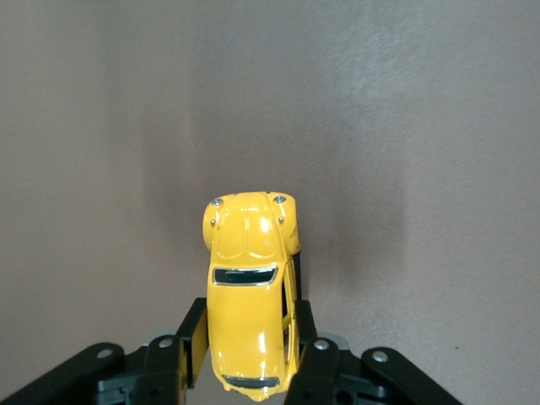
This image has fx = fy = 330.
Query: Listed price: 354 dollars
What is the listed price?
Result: The listed price is 354 dollars.
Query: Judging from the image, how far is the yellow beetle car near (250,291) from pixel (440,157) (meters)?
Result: 0.11
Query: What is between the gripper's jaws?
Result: A yellow toy car
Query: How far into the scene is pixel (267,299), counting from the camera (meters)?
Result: 0.15
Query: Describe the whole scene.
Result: A yellow toy car with a rounded, Beetle-like body sits between two black gripper jaws at the bottom of the view. Behind it is a plain grey-brown surface with soft shadows and a faint sheen. The rest of the surface is mostly bare.
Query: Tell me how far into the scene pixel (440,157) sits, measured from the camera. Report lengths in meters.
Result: 0.16
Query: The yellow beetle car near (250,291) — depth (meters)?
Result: 0.15
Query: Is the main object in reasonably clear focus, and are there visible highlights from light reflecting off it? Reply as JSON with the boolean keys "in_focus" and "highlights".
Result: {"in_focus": true, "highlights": true}
